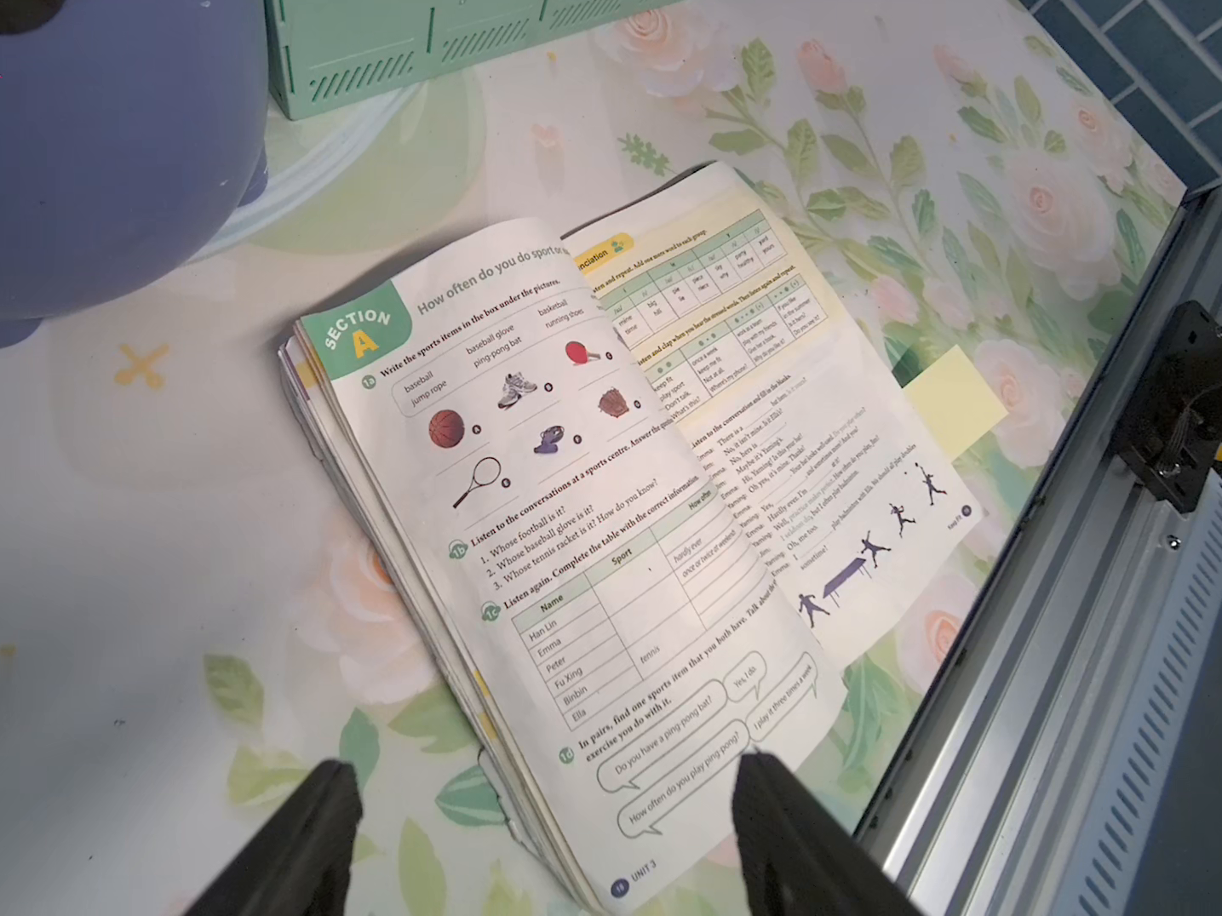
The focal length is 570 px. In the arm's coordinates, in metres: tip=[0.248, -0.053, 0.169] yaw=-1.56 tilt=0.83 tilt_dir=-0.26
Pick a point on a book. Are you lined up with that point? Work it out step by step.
Book: at (658, 499)
Where the gripper would land if lowered vertically: (451, 672)
Error right in the picture ≈ 0.090 m
Error up in the picture ≈ 0.068 m
Picture right, in the arm's axes = (cos(yaw), sin(yaw)) = (cos(-1.56), sin(-1.56)) = (0.011, -1.000)
Picture up, in the arm's axes = (-sin(yaw), cos(yaw)) = (1.000, 0.011)
Move = error right × picture right + error up × picture up = 0.090 × (0.011, -1.000) + 0.068 × (1.000, 0.011) = (0.069, -0.089) m
Target = tip + move = (0.248, -0.053) + (0.069, -0.089) = (0.317, -0.142) m
Distance to move = √(0.069² + (-0.089)²) = 0.113 m
Lined up (within 0.02 m)? 0.113 ≥ 0.02, so no
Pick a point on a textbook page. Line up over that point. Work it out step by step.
Textbook page: at (851, 502)
Where the gripper would land if lowered vertically: (451, 672)
Error right in the picture ≈ 0.215 m
Error up in the picture ≈ 0.076 m
Picture right, in the arm's axes = (cos(yaw), sin(yaw)) = (cos(-1.56), sin(-1.56)) = (0.011, -1.000)
Picture up, in the arm's axes = (-sin(yaw), cos(yaw)) = (1.000, 0.011)
Move = error right × picture right + error up × picture up = 0.215 × (0.011, -1.000) + 0.076 × (1.000, 0.011) = (0.078, -0.214) m
Target = tip + move = (0.248, -0.053) + (0.078, -0.214) = (0.326, -0.267) m
Distance to move = √(0.078² + (-0.214)²) = 0.228 m
Lined up already (within 0.02 m)? 0.228 ≥ 0.02, so no
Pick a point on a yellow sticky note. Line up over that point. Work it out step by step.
Yellow sticky note: at (959, 407)
Where the gripper would land if lowered vertically: (451, 672)
Error right in the picture ≈ 0.308 m
Error up in the picture ≈ 0.137 m
Picture right, in the arm's axes = (cos(yaw), sin(yaw)) = (cos(-1.56), sin(-1.56)) = (0.011, -1.000)
Picture up, in the arm's axes = (-sin(yaw), cos(yaw)) = (1.000, 0.011)
Move = error right × picture right + error up × picture up = 0.308 × (0.011, -1.000) + 0.137 × (1.000, 0.011) = (0.140, -0.306) m
Target = tip + move = (0.248, -0.053) + (0.140, -0.306) = (0.388, -0.359) m
Distance to move = √(0.140² + (-0.306)²) = 0.337 m
Lined up already (within 0.02 m)? 0.337 ≥ 0.02, so no
